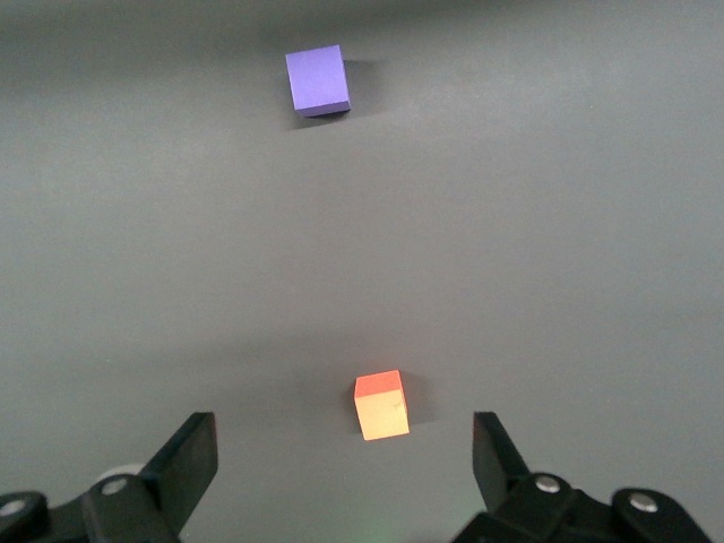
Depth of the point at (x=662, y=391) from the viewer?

~0.606 m

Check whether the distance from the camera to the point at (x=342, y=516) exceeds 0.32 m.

yes

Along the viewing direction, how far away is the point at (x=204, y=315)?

~0.604 m

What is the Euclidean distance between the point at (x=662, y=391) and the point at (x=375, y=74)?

~0.580 m

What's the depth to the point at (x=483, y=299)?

~0.588 m

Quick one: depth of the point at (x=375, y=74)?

~0.536 m

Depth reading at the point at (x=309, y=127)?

~0.551 m

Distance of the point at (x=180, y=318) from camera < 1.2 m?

yes

